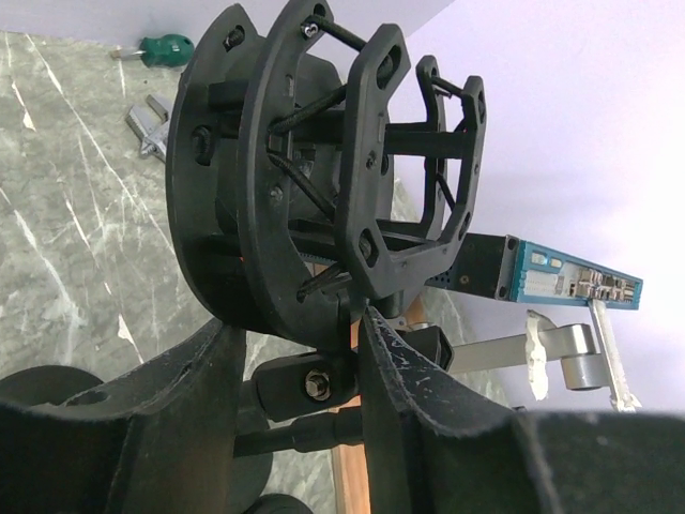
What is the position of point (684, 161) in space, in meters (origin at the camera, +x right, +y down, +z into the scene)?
(0.486, -0.136, 0.676)

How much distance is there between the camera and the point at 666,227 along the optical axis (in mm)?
706

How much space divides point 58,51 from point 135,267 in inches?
8.71

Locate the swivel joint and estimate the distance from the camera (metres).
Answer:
(313, 380), 0.146 metres

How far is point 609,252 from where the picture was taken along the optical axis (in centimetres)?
75.1

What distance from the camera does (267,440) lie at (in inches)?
13.35

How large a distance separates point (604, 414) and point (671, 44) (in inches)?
31.90

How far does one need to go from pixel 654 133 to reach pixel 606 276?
1.093 ft

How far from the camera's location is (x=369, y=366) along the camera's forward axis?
0.094m

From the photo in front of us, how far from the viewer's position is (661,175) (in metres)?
0.692

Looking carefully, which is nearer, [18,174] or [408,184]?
[18,174]

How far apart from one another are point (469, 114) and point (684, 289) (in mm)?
741

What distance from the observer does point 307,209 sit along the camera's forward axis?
0.118 meters

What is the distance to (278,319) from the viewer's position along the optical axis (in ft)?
0.347

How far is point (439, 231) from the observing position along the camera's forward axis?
165 mm

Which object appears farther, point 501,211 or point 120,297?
point 501,211

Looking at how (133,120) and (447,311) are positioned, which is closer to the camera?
(133,120)

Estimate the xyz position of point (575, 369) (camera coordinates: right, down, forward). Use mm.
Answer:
(219, 107, 444)
